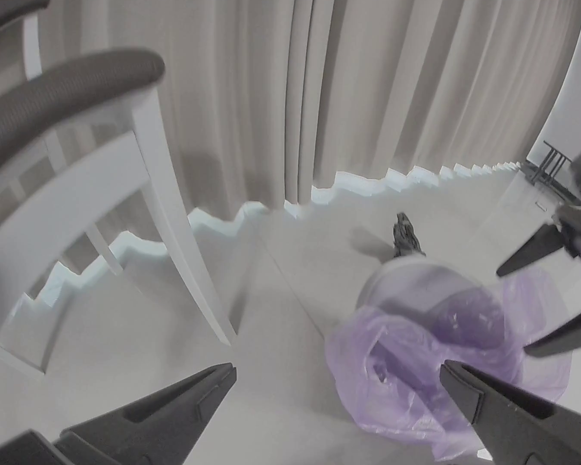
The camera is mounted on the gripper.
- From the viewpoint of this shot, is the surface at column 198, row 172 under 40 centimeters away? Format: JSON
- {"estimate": false}
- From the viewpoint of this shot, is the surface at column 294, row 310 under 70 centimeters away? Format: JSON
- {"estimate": true}
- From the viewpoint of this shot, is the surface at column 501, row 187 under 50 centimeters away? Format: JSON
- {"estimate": false}
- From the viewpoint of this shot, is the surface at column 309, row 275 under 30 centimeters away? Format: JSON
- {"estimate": false}
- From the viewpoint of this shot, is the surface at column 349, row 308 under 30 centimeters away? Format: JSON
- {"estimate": false}
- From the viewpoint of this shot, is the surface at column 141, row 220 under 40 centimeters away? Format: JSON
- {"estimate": false}
